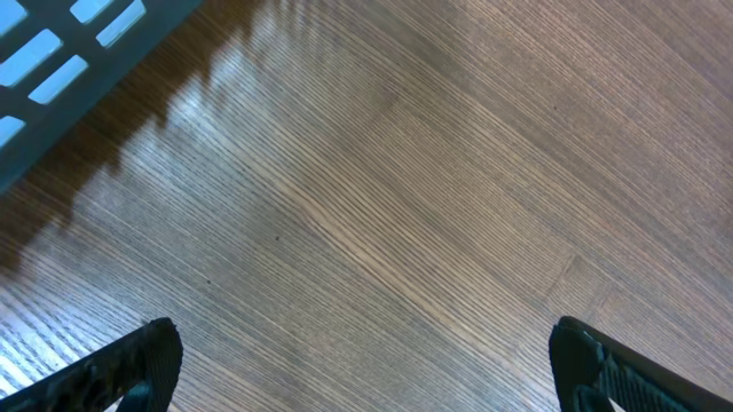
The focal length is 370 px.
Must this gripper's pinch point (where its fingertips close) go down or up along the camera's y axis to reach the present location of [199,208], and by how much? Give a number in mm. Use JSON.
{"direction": "up", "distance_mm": 33}

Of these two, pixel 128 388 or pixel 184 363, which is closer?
pixel 128 388

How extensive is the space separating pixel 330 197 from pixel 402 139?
2.39 inches

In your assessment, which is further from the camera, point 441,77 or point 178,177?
point 441,77

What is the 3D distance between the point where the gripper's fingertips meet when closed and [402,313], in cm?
14.1

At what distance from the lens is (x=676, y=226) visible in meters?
0.276

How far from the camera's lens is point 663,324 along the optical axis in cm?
26.5

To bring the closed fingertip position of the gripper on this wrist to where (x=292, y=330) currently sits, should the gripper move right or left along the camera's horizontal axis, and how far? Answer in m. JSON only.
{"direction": "left", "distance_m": 0.043}

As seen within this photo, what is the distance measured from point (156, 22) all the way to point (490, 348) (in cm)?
27.1

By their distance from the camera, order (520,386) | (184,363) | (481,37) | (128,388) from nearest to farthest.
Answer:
(128,388) < (184,363) < (520,386) < (481,37)

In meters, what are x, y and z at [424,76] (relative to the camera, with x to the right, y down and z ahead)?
(0.038, -0.088, 0.249)

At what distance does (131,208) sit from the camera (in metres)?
0.208

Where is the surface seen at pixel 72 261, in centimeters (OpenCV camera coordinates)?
(-16.0, 2.9, 20.0)

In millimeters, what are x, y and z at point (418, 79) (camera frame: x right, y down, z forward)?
(34, -85, 248)

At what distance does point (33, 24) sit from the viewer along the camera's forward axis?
5.06 inches

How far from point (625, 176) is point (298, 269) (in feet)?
0.801

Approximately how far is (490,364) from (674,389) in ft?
0.632

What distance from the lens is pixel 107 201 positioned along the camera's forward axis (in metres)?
0.206

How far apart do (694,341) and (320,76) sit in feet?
1.070

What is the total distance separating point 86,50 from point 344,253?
0.522ft

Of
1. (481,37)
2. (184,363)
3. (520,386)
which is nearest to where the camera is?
(184,363)

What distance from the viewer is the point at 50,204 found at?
200 millimetres

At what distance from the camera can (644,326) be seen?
0.262 meters

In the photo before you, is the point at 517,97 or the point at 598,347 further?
the point at 517,97

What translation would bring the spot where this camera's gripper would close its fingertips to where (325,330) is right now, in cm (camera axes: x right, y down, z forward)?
(-2.4, 3.9, 12.6)

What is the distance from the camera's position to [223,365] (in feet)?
0.685

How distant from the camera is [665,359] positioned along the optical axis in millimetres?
263
